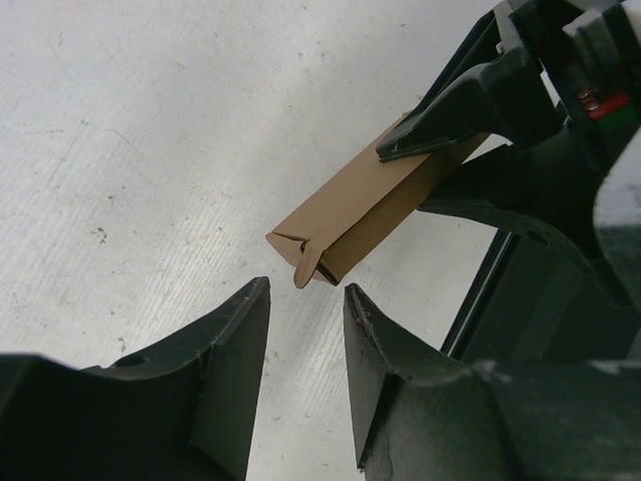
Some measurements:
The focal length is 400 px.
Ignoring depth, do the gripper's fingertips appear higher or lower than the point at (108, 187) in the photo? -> lower
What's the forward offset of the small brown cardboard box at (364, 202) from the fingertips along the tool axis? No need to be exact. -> about 5 centimeters
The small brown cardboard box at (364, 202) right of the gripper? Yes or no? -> yes
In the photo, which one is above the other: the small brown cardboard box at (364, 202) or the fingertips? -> the small brown cardboard box at (364, 202)
